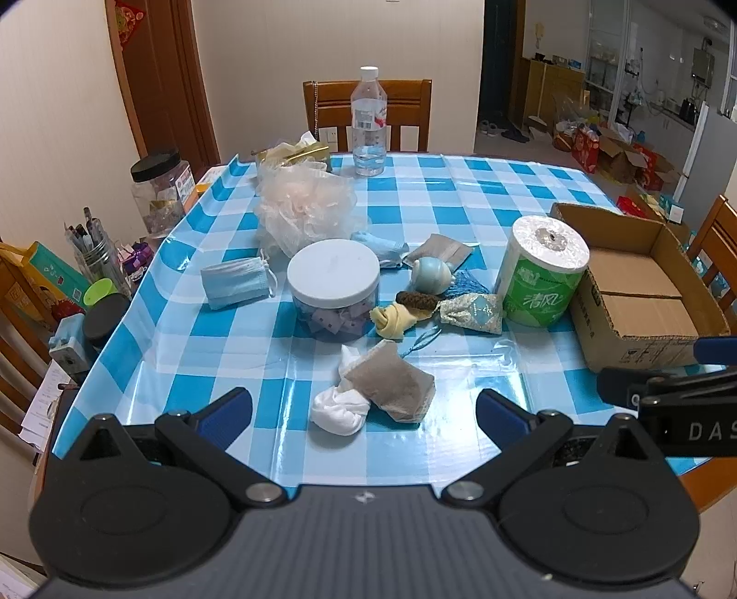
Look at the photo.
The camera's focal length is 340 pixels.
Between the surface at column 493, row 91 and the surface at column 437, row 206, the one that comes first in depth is the surface at column 437, row 206.
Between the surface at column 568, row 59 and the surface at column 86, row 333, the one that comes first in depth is the surface at column 86, row 333.
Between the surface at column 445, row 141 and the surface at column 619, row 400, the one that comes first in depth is the surface at column 619, row 400.
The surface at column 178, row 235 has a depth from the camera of 0.50 metres.
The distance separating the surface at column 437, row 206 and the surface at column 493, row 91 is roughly 3.73 metres.
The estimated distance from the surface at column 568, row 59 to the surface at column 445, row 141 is 2.43 metres.
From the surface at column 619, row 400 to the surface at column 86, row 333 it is 0.47 metres.
